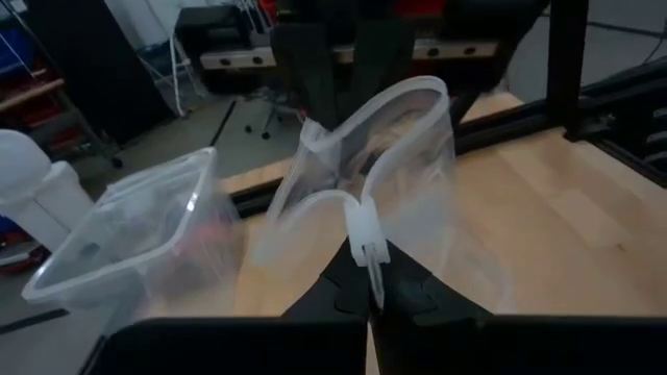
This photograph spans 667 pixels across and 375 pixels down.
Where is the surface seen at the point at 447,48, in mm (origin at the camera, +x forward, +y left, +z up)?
(187, -62, 79)

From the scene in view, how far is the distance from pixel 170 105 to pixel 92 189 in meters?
1.683

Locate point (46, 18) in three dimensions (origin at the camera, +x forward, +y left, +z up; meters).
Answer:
(3.323, 2.877, 1.713)

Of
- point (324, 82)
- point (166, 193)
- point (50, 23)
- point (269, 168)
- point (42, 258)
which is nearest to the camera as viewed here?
point (324, 82)

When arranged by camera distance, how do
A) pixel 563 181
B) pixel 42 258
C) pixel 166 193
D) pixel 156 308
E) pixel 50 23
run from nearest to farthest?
pixel 156 308 → pixel 563 181 → pixel 166 193 → pixel 42 258 → pixel 50 23

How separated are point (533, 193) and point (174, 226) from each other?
20.18 inches

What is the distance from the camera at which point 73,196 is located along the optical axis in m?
2.169

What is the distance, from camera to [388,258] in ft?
0.275

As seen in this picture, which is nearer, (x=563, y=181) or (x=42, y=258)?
(x=563, y=181)

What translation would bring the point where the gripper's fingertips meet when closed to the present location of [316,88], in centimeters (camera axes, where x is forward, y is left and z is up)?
(6.4, 2.0, 7.2)

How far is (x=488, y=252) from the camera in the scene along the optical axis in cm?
39.8

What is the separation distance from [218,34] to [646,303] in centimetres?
41.2

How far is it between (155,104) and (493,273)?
14.853 feet

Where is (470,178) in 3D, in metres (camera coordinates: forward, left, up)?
(0.517, -0.207, 0.018)

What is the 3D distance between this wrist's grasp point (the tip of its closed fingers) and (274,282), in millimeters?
385

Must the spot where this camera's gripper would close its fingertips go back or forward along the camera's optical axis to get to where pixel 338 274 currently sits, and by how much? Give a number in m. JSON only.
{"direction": "back", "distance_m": 0.035}

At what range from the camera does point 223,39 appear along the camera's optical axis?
192 millimetres

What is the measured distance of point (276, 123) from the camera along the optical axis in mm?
3250

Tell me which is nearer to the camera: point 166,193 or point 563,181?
point 563,181

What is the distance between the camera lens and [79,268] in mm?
415

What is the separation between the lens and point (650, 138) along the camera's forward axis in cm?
56.6

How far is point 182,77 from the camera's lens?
4567 millimetres

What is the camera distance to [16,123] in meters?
3.087

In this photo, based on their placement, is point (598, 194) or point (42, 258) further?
point (42, 258)

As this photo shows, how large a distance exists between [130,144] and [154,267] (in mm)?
4354

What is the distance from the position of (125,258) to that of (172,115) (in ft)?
14.070

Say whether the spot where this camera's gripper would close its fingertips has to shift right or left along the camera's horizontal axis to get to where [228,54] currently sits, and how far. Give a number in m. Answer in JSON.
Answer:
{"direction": "left", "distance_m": 0.072}
